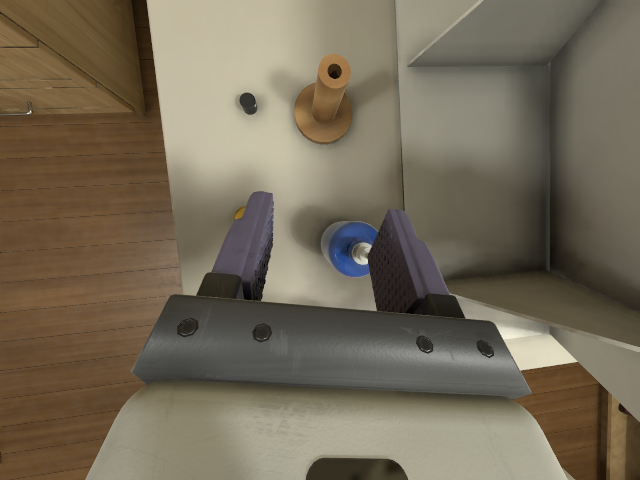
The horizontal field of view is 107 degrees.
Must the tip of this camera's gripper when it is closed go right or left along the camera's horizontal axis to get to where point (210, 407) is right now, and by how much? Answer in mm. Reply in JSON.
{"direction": "left", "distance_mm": 25}

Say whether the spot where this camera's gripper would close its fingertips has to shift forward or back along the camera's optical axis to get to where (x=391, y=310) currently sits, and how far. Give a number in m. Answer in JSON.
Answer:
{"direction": "back", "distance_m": 0.029}

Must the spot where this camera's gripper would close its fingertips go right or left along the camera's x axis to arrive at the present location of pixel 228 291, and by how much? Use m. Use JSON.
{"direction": "left", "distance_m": 0.031}

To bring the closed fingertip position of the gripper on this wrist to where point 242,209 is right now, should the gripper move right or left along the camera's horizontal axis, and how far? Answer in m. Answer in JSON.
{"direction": "left", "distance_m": 0.084}

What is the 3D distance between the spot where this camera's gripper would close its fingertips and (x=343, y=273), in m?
0.09

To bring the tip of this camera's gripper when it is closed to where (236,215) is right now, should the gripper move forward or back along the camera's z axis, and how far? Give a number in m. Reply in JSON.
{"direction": "forward", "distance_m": 0.116}

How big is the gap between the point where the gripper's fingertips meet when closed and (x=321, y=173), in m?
0.16

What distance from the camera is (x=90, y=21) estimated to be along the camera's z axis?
748 mm

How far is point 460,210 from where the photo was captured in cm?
28.9

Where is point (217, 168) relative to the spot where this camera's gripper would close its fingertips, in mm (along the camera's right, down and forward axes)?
(-114, -71, 127)

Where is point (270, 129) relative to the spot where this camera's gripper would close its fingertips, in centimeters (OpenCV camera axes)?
(-5.7, -11.4, 13.0)

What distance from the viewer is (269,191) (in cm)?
26.6

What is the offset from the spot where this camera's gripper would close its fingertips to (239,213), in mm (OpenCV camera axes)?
(-86, -21, 116)

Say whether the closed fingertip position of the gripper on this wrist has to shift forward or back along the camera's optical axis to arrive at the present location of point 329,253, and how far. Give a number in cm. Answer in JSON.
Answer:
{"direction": "forward", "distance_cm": 8.2}

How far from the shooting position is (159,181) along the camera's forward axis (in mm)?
1030

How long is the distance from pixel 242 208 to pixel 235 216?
0.062 feet

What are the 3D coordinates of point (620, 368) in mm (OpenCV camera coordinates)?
(249, 106, 198)

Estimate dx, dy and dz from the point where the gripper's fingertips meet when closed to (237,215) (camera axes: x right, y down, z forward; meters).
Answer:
(-0.088, -0.019, 0.116)
